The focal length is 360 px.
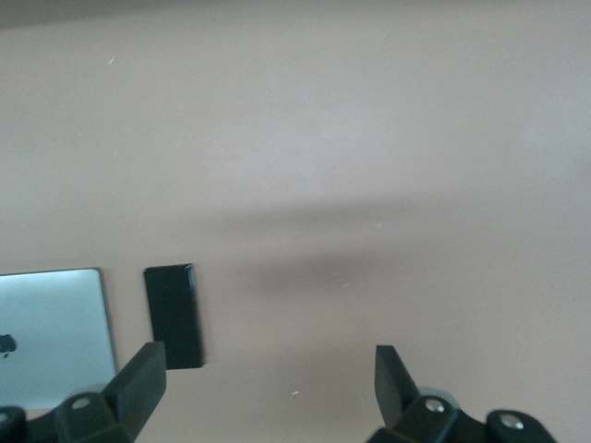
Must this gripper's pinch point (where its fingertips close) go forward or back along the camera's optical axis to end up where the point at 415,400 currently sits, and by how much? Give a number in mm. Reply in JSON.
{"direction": "back", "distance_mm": 53}

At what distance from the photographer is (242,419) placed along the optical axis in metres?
0.556

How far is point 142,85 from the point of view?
494 mm

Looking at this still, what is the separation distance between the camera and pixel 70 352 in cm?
54.4

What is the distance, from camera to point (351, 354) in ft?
1.760

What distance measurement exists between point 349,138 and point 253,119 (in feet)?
0.446

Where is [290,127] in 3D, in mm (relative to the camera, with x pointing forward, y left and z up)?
(496, 10, 132)

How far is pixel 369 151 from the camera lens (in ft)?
1.631

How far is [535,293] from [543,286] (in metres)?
0.016

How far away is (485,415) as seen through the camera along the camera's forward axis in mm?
541

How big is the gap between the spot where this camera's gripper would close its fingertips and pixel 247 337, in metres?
0.396

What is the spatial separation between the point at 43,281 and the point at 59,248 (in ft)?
0.183

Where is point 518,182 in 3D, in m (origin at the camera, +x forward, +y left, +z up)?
(0.497, -0.309, 0.057)

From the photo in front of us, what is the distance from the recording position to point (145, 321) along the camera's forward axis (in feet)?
1.770

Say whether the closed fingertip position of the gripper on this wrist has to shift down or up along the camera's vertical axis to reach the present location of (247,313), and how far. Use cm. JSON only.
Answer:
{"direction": "down", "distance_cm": 7.5}

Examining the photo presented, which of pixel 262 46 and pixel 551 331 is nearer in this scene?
pixel 262 46

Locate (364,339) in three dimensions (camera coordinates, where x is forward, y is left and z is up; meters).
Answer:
(0.533, -0.099, -0.174)

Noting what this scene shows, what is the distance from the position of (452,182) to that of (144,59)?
460mm

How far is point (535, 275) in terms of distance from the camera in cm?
51.4

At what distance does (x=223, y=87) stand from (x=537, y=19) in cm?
42.8

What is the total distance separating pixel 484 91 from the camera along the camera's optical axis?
483mm

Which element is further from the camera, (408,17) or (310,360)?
(310,360)

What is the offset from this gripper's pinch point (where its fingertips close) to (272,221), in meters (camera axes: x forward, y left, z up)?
(0.350, 0.025, 0.061)

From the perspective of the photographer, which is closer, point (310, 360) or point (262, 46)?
point (262, 46)

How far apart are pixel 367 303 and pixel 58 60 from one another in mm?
555
